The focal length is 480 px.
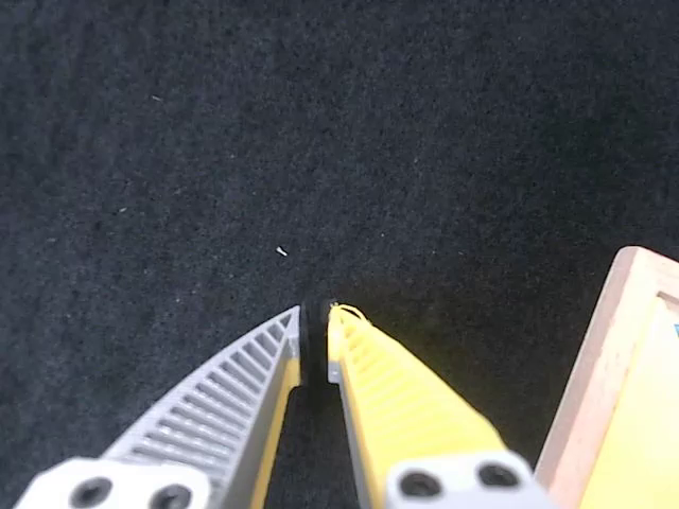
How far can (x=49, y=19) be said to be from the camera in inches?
5.28

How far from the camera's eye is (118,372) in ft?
0.434

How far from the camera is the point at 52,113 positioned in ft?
0.438

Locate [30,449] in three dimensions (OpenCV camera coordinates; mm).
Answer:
(-81, 54, 130)

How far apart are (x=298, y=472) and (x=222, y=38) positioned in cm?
12.3

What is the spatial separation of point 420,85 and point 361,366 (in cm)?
8.3

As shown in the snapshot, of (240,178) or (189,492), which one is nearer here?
(189,492)

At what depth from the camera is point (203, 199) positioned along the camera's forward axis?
135 mm

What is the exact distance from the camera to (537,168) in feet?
0.463

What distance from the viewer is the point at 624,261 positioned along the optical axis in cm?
13.6

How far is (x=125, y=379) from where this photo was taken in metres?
0.132

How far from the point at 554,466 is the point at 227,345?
94 millimetres

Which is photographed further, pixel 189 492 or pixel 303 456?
pixel 303 456

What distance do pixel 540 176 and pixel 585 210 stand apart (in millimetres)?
16

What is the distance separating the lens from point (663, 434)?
13.2cm

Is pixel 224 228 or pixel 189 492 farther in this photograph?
pixel 224 228

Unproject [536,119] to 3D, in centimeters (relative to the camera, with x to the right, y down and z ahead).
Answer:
(6.1, -3.8, 14.2)

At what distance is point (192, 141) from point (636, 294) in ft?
0.424

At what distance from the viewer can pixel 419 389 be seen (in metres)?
0.097

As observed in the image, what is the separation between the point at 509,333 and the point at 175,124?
0.111 meters

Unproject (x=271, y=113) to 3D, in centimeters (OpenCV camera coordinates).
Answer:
(-1.6, -3.8, 13.7)
